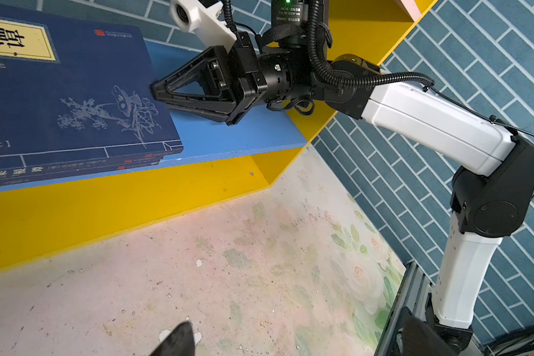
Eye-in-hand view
> How much space is there between your fingertips and the top book?
around 25.9 centimeters
